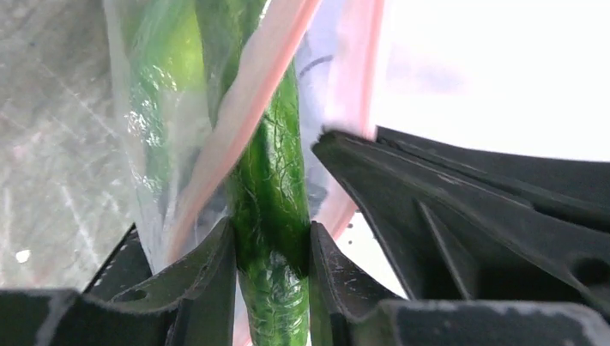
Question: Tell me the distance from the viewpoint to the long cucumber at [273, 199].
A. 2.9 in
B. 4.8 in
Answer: B

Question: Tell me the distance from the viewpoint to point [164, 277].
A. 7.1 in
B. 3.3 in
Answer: B

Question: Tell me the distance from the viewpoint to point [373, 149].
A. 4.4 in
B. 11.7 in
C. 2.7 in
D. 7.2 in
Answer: A

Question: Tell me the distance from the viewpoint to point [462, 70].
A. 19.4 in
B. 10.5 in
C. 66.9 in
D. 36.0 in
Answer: A

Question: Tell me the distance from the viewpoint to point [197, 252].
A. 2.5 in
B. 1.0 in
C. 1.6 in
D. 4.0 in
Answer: D

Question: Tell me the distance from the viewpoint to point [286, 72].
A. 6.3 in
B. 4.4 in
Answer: B

